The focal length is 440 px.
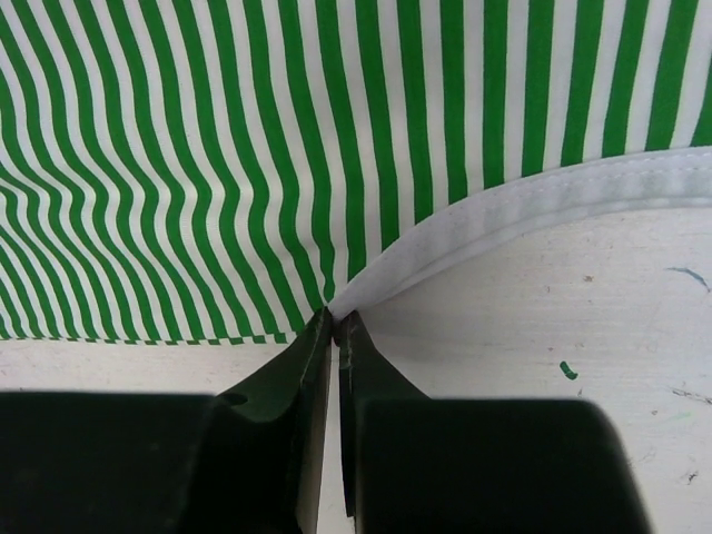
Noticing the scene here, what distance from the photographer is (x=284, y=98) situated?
0.122 metres

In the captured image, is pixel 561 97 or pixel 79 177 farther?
pixel 79 177

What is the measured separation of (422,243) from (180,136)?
0.082 metres

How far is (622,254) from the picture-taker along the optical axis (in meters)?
0.123

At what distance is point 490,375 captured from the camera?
153 millimetres

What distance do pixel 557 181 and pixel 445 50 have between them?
4.6 cm

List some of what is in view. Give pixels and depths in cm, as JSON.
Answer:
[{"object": "white hem", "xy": [523, 205], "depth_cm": 12.2}]

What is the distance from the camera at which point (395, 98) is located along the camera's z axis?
0.384 ft

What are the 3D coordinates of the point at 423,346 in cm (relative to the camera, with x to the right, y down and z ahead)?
(2.3, 2.6, 15.3)

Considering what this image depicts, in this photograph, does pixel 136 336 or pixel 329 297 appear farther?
pixel 136 336

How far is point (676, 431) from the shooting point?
0.148 metres

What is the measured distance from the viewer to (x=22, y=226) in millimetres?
162

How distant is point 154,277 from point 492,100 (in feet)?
0.431

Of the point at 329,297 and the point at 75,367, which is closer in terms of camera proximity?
the point at 329,297

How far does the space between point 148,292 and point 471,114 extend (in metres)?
0.132

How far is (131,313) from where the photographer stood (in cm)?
17.5

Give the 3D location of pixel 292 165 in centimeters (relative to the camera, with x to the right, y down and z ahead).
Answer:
(-2.0, -3.3, 13.2)

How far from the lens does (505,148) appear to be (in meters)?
0.118
